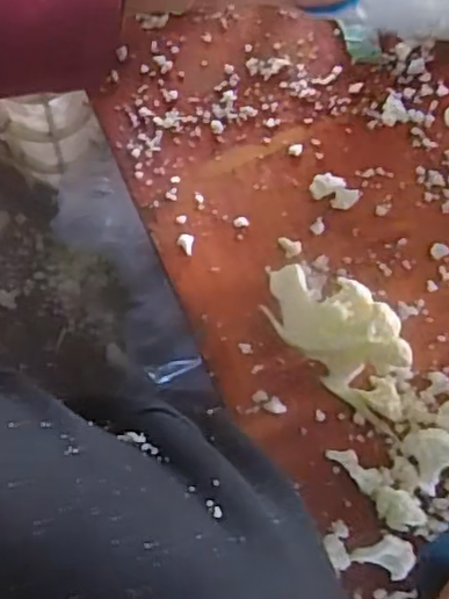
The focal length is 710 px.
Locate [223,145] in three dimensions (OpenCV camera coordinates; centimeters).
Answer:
(-0.2, -7.4, 34.2)

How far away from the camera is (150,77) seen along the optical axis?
34.2 centimetres

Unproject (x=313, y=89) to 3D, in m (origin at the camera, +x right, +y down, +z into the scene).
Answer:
(0.041, -0.103, 0.353)

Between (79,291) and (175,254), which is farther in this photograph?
(79,291)

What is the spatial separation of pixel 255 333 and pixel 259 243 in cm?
4.3

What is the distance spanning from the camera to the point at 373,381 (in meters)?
0.328

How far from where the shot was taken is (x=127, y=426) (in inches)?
10.02

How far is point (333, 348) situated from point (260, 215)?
2.92 inches

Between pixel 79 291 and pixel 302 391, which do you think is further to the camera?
pixel 79 291

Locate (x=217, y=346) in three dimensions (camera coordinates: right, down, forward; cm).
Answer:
(-0.5, 2.1, 32.4)

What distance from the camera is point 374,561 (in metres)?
0.309

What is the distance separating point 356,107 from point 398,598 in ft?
0.723

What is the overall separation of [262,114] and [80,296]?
0.374 meters

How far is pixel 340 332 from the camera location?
0.304 metres

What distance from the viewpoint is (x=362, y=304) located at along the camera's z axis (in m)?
0.308

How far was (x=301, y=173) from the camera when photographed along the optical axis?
345mm

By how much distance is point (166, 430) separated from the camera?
0.826 feet

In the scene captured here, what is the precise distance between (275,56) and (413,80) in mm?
67

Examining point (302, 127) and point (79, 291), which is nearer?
point (302, 127)

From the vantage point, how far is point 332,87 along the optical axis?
35.4 centimetres

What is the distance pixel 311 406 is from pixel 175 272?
0.085 m
